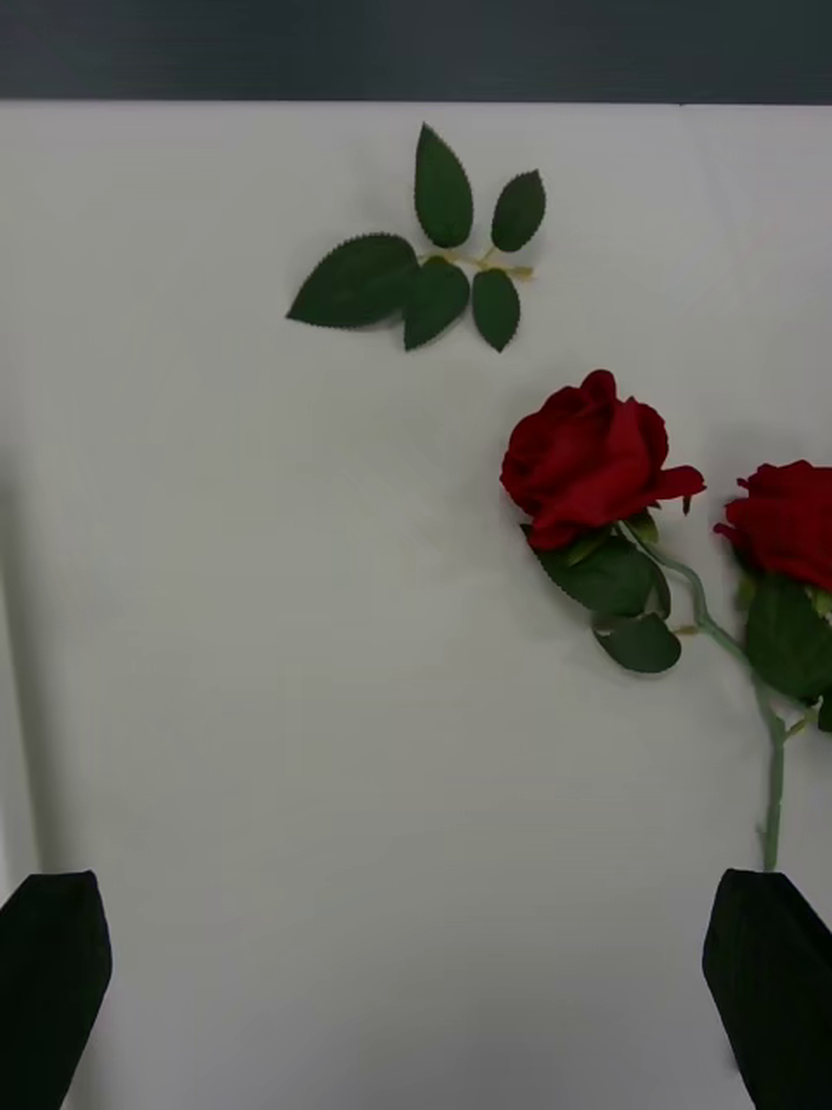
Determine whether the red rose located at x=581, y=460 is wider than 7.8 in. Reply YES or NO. NO
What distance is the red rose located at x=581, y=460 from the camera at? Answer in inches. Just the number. 12.2
